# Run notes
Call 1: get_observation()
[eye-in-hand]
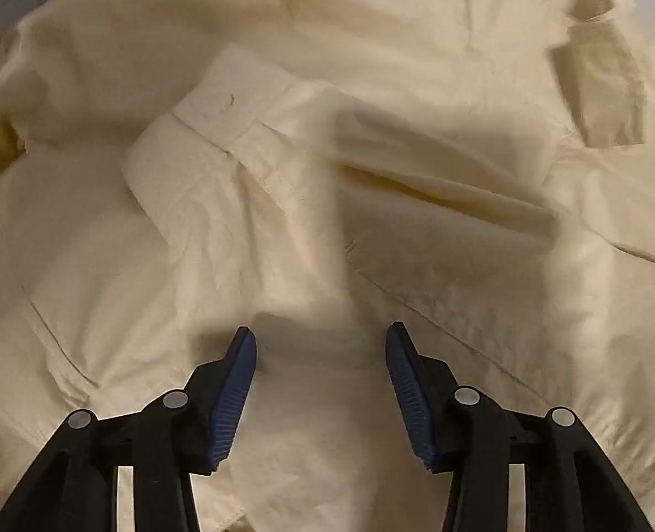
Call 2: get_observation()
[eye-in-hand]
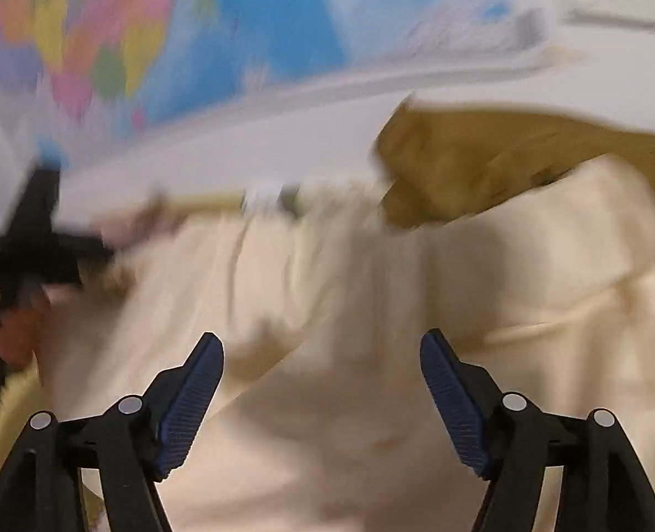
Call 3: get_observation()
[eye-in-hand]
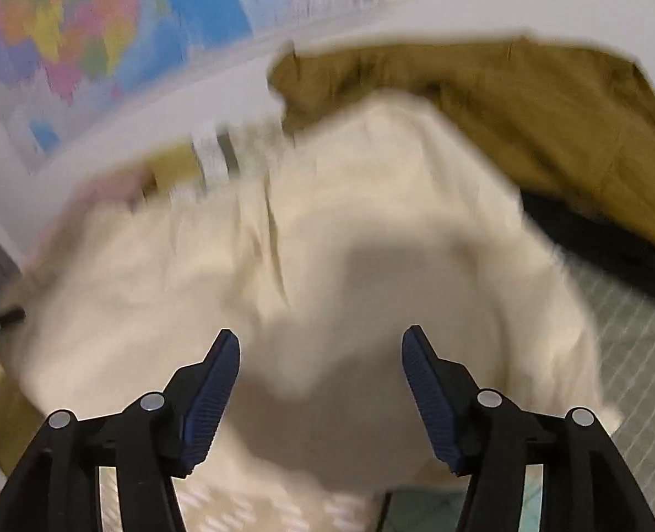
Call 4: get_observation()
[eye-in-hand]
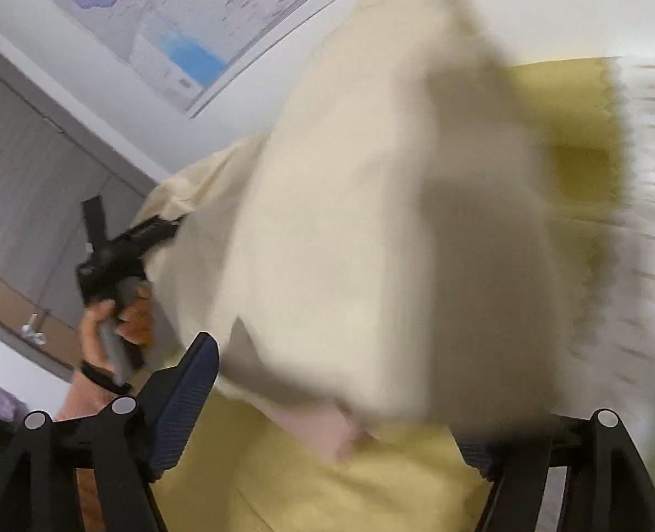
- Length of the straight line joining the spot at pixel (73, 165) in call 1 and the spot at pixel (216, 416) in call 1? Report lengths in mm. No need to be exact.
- approximately 171 mm
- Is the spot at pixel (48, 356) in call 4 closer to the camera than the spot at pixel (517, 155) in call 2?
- nope
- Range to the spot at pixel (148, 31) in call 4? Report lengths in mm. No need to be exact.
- approximately 322 mm
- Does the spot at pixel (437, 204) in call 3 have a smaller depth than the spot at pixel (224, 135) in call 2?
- yep
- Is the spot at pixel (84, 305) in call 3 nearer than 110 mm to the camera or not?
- nope
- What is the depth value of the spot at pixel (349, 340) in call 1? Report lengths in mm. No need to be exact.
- approximately 120 mm
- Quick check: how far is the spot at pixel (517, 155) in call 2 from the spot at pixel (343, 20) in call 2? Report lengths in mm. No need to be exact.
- approximately 164 mm
